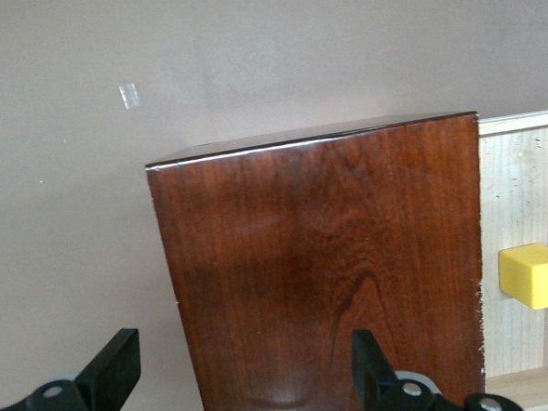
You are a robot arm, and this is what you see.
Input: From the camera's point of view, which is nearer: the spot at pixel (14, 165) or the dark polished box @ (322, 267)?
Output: dark polished box @ (322, 267)
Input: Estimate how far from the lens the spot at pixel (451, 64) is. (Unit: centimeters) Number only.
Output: 47.2
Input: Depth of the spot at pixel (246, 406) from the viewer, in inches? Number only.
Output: 12.5
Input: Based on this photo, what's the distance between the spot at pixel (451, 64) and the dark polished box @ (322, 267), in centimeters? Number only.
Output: 35.3
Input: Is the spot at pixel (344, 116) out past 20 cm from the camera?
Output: Yep
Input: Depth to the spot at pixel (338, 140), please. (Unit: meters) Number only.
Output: 0.274
